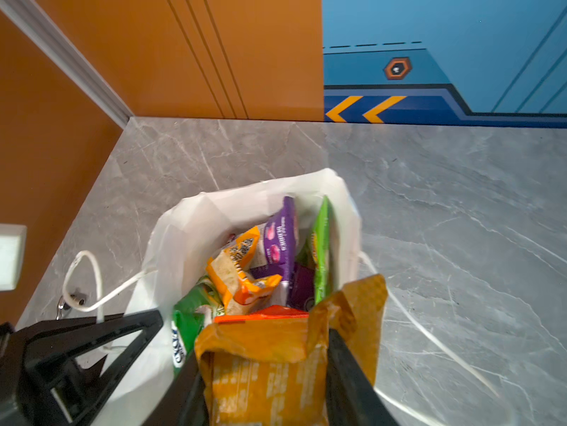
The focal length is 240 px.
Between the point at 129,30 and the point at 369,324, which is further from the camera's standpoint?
the point at 129,30

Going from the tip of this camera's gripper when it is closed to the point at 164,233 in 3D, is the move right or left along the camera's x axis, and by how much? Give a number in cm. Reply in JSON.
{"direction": "left", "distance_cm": 9.9}

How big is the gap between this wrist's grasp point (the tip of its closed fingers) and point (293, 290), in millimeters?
143

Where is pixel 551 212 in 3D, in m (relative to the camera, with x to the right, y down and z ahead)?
(0.434, -0.001, 0.416)

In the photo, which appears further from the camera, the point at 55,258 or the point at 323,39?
the point at 55,258

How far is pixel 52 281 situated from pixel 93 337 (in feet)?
1.807

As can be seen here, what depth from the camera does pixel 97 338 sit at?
0.157 meters

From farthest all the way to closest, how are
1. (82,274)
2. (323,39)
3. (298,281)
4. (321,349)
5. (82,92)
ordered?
1. (82,92)
2. (82,274)
3. (323,39)
4. (298,281)
5. (321,349)

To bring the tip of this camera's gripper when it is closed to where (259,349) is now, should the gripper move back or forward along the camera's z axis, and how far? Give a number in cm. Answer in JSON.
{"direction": "back", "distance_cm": 2.0}

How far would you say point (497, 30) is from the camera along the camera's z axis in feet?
1.219

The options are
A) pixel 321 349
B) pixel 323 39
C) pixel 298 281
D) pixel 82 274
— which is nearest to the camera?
pixel 321 349

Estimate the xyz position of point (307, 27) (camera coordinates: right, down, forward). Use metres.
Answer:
(0.041, -0.303, 0.414)

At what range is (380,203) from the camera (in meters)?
0.468

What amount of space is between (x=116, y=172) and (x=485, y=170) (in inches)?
33.22

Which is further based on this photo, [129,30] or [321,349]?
[129,30]

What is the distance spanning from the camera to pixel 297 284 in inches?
9.39

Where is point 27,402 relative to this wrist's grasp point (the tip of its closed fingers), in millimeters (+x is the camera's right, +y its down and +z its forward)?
(-129, 46, 25)

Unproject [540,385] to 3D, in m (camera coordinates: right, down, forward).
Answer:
(0.331, 0.208, 0.337)

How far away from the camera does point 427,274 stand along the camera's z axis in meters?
0.407

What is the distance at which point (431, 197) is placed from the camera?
1.498 ft

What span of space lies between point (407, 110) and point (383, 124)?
5.1cm

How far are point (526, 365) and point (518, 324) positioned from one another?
0.048m

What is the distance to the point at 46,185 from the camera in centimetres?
54.9

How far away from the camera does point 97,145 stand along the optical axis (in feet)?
2.149

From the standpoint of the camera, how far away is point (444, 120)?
1.718 ft

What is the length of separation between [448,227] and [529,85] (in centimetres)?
26.6

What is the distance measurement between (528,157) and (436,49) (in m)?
0.251
